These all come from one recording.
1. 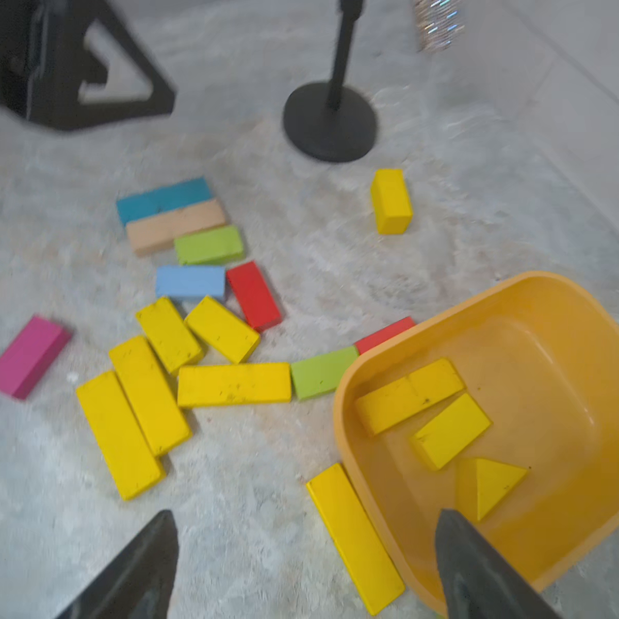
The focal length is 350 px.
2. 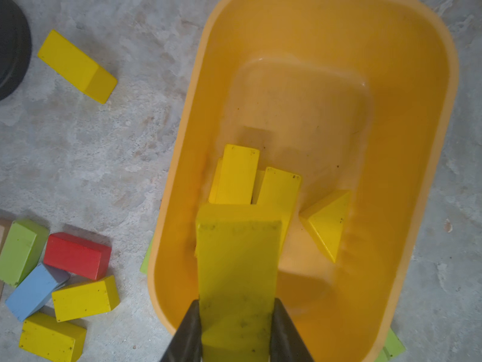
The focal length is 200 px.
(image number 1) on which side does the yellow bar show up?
Left.
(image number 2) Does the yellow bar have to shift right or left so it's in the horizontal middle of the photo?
Right.
